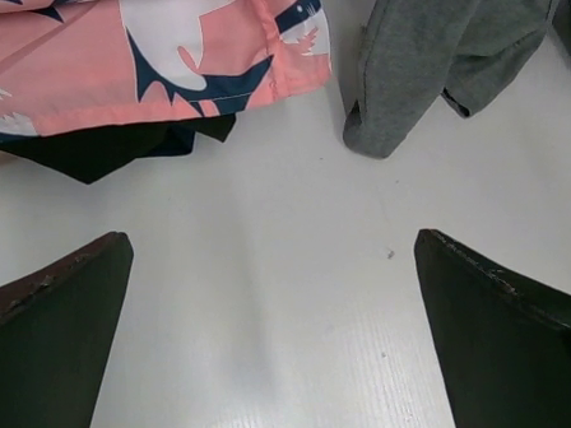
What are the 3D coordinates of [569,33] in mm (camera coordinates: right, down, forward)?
(302, -192, 518)

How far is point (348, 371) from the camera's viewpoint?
1.231 ft

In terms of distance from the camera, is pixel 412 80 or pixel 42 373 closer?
pixel 42 373

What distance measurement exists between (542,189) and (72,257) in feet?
1.462

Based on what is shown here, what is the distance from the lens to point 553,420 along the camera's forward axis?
0.257 feet

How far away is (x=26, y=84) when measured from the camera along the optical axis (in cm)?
24.5

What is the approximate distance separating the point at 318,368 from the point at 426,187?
0.179m

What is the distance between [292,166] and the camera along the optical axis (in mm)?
413

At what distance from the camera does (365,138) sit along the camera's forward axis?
0.415 meters

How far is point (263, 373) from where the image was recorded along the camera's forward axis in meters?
0.362

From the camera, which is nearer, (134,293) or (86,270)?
(86,270)

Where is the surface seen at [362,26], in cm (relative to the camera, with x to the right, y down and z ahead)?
(7.4, -18.2, 47.0)

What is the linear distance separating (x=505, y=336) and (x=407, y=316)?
31.3cm

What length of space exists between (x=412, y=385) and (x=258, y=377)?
0.118m

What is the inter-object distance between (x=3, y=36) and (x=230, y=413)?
0.274 meters

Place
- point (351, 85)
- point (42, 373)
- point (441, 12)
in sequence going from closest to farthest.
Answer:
point (42, 373)
point (441, 12)
point (351, 85)

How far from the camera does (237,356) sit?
14.26 inches

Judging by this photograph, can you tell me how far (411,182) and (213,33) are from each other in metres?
0.222

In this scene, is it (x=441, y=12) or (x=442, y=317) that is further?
(x=441, y=12)

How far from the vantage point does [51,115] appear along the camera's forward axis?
0.816 feet

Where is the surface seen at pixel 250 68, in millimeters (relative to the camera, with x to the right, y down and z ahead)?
(-22, -89, 297)

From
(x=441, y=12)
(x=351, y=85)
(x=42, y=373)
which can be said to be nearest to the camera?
(x=42, y=373)

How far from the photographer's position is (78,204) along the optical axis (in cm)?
36.9
